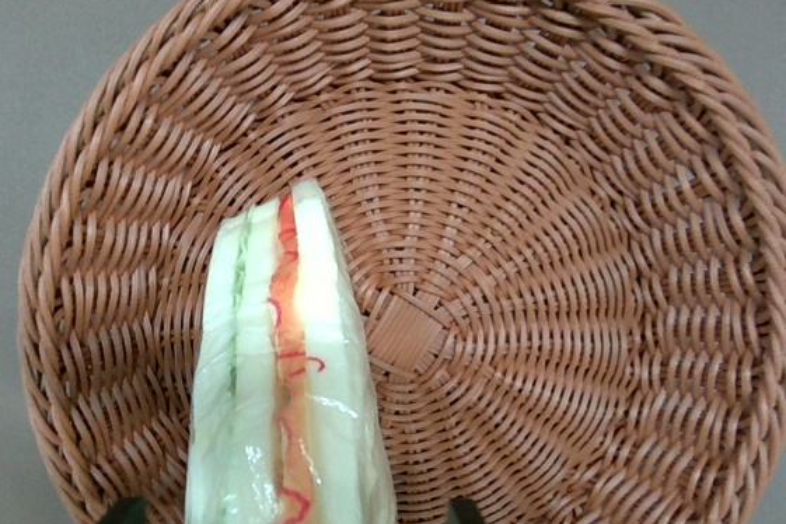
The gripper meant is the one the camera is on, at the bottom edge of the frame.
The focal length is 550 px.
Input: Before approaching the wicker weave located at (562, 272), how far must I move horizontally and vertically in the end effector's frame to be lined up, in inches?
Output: right 4.3 inches, up 2.6 inches
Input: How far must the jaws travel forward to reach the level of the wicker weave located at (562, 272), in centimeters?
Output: 8.3 centimeters
